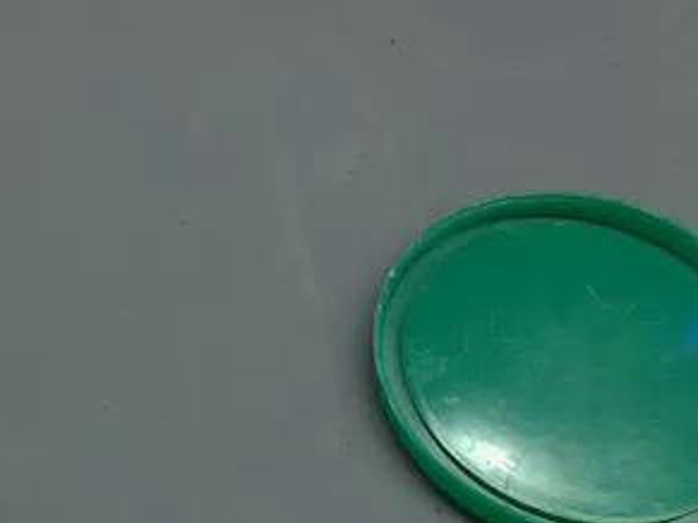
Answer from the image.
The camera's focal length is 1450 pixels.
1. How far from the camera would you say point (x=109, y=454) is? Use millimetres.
279 millimetres.
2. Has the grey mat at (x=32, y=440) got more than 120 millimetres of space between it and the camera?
Yes.
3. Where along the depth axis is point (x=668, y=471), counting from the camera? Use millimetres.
287 millimetres.
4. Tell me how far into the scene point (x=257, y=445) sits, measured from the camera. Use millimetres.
285 millimetres.
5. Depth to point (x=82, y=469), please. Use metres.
0.276 metres.
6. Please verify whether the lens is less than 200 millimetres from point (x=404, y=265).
No.
